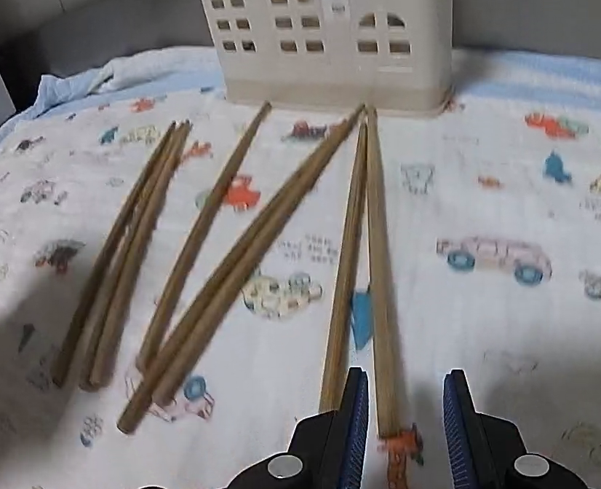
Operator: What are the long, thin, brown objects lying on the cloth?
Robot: Wooden sticks, resembling chopsticks
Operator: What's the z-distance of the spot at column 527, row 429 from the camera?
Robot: Relative to the camera, the spot at column 527, row 429 sits at a depth of 13.8 cm.
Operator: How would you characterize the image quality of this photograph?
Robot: Somewhat soft and low in detail
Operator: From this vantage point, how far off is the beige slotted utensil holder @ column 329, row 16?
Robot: From the viewpoint of this photo, the beige slotted utensil holder @ column 329, row 16 is 27.6 cm away.
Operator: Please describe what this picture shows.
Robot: Several slender wooden sticks resembling chopsticks lie on a white cloth printed with vehicles and other small designs, in front of a perforated off-white plastic container, with the black jaws of a gripper visible at the bottom.
